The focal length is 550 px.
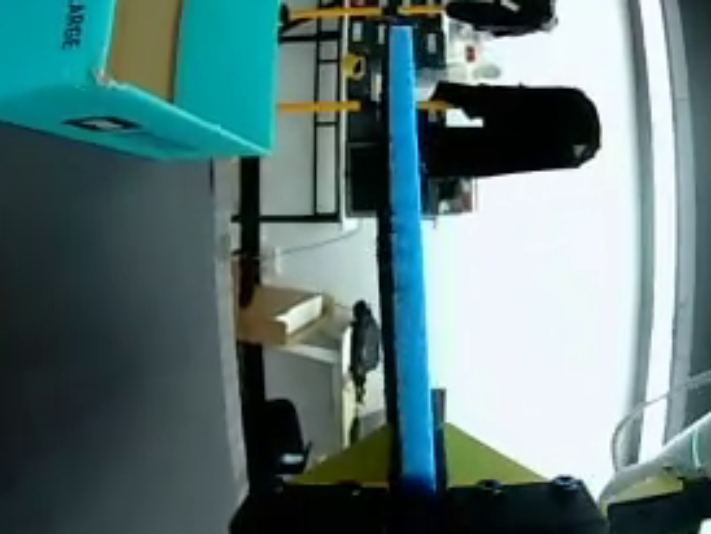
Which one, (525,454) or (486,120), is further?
(525,454)

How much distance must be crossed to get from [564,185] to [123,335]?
2958 millimetres

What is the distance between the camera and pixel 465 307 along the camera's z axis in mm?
3162

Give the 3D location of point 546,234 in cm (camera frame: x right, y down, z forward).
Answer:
(112.5, -18.3, 310.5)

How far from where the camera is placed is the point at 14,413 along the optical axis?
398 millimetres

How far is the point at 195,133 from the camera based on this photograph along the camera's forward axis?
487 millimetres

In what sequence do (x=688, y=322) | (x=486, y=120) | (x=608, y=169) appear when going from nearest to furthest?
(x=486, y=120) < (x=688, y=322) < (x=608, y=169)

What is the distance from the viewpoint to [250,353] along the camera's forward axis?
10.164ft

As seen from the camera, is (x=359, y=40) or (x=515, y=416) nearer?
(x=359, y=40)

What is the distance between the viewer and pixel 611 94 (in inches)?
119.39

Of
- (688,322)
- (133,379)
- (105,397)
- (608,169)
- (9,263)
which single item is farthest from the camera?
(608,169)

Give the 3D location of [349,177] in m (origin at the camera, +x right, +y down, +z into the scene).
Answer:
(-0.035, -0.443, 2.705)

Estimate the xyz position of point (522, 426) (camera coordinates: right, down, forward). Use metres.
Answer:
(1.008, 1.004, 3.183)

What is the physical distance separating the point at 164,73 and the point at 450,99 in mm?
1513

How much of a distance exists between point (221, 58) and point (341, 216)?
2.03 m

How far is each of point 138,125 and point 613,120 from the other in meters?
3.25

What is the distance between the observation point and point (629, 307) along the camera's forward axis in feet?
10.15

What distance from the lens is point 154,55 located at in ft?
2.07

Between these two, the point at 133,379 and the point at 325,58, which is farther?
the point at 325,58

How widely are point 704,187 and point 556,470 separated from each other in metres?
1.98

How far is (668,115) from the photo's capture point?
8.625ft

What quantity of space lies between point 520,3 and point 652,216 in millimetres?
1450

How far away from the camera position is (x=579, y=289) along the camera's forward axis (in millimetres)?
3111
